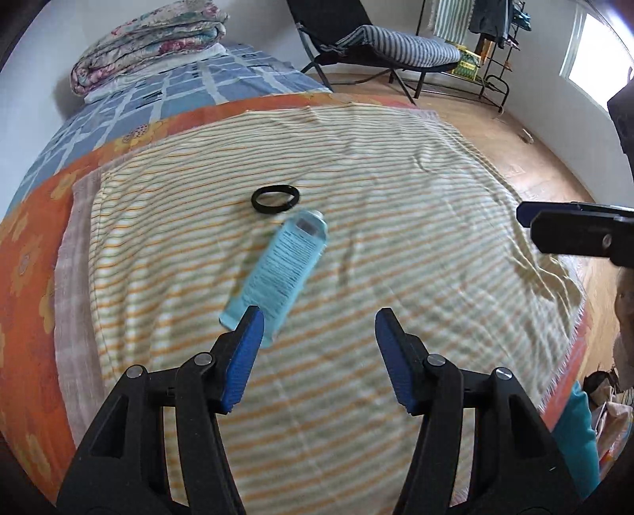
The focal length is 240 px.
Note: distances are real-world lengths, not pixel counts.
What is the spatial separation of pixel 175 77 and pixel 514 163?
179.8 centimetres

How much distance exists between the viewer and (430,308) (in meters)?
0.168

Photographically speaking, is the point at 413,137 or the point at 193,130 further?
the point at 413,137

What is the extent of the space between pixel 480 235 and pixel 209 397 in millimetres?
274

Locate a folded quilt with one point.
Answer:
[147, 44]

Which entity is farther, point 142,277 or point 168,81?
point 168,81

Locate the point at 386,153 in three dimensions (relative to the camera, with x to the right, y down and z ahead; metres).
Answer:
(0.086, -0.122, 0.282)

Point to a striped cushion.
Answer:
(396, 44)

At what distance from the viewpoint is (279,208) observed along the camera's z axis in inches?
7.67

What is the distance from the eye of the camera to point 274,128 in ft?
0.934

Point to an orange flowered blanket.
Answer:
(32,277)

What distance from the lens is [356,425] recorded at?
118 millimetres

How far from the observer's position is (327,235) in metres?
0.194

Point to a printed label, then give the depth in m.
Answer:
[281,269], 0.165 m

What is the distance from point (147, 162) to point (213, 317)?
212 millimetres

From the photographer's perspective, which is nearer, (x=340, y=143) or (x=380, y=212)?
(x=380, y=212)

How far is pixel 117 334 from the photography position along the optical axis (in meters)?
0.124

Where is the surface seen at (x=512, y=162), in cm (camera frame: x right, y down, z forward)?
(120.6, -54.2, 108.0)

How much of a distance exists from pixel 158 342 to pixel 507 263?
12.78 inches

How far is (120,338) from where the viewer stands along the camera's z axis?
0.123m

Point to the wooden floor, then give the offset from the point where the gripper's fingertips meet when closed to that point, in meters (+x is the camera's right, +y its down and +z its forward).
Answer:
[515,159], offset (1.299, -0.634, 0.997)

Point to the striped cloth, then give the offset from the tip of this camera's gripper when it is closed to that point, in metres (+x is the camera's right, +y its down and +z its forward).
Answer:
(357,166), offset (0.043, -0.125, 0.123)

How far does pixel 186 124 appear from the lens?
309 millimetres
